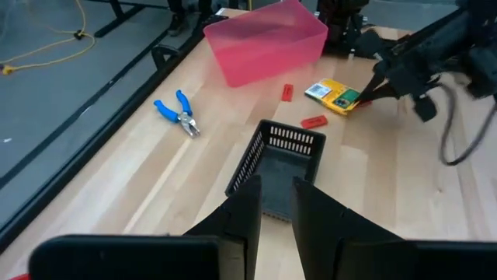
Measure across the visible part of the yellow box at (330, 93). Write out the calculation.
Real span ≈ 10.7 cm
Edges: (313, 84), (355, 106)
Span in the image = √((355 − 313)² + (106 − 84)²) = 47 px
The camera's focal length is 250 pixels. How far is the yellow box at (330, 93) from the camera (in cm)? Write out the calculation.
Depth = focal length × real span ÷ span in the image = 250 × 10.7 ÷ 47 = 56.9 cm
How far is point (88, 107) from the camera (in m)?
1.899
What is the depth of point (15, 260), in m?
0.355
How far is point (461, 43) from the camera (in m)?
0.373
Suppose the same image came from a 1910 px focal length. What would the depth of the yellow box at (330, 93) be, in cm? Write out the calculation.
Depth = focal length × real span ÷ span in the image = 1910 × 10.7 ÷ 47 = 434.8 cm
